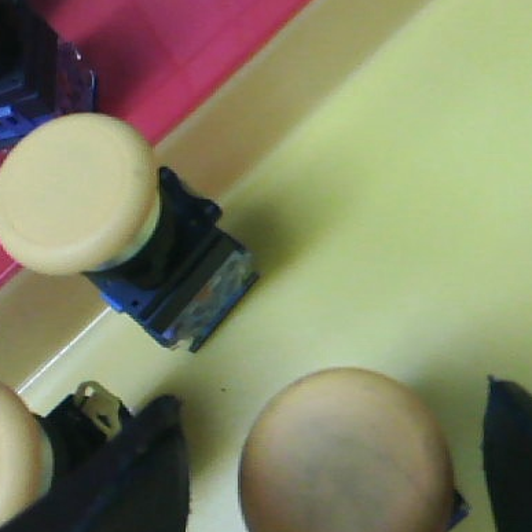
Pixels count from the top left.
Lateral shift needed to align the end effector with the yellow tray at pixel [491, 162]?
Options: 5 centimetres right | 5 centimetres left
5 centimetres right
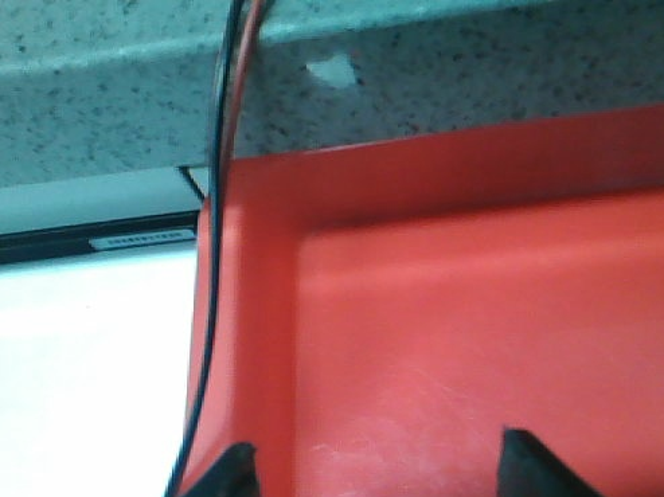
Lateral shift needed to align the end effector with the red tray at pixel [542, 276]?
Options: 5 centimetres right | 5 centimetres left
5 centimetres right
